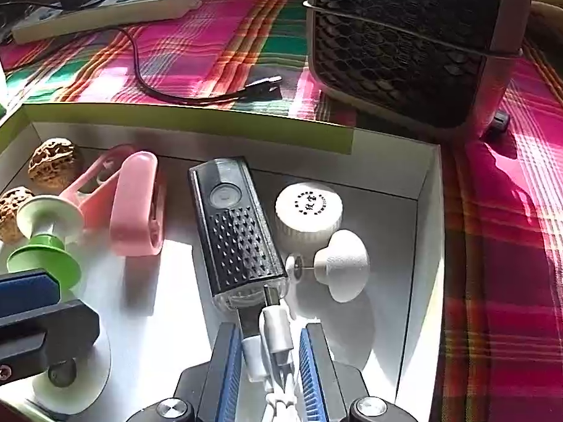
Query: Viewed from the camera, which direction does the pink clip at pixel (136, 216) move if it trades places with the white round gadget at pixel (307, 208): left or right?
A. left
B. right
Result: B
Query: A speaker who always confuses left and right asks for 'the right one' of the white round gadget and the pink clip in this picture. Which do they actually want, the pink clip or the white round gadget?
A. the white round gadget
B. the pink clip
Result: B
